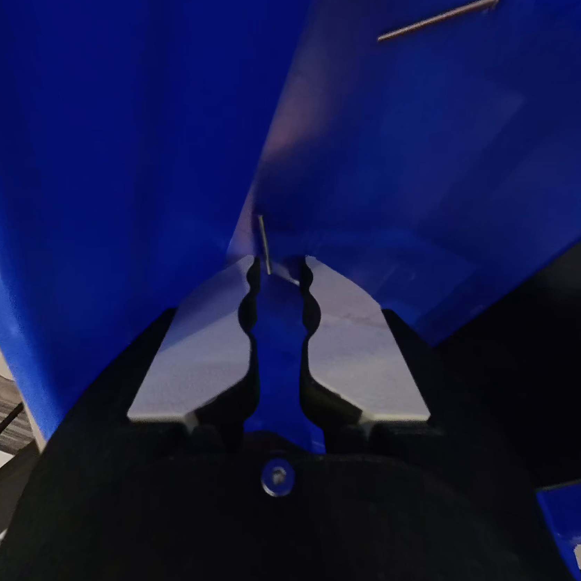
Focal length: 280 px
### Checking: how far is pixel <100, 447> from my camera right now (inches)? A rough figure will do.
The depth of pixel <100, 447> is 2 inches.

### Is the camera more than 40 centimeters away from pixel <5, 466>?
yes

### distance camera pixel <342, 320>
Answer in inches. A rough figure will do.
Along the camera's viewing axis, pixel <342, 320> is 4 inches out.

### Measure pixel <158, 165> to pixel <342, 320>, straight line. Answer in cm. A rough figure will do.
A straight line from pixel <158, 165> to pixel <342, 320> would be 7 centimeters long.

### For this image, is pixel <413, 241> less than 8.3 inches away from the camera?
yes

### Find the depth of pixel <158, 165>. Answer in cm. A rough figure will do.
From the viewpoint of this photo, pixel <158, 165> is 6 centimeters away.

